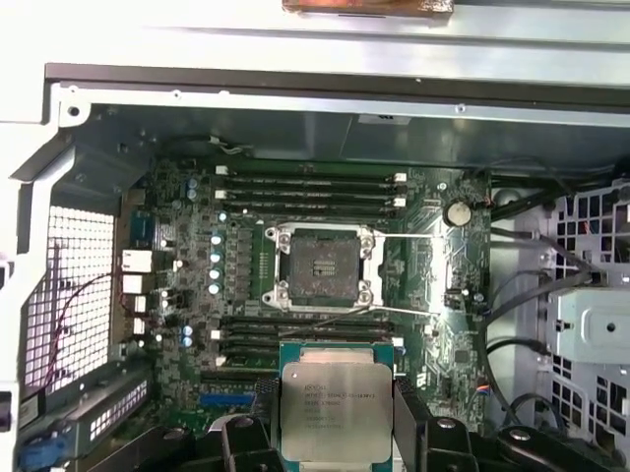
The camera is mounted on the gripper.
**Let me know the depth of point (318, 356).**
approximately 0.154 meters

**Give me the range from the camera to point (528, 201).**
approximately 0.347 meters

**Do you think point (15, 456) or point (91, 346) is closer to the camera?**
point (15, 456)

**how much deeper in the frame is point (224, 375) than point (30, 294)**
approximately 0.142 meters

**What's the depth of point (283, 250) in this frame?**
approximately 0.333 meters

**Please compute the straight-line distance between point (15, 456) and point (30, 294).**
approximately 0.077 meters

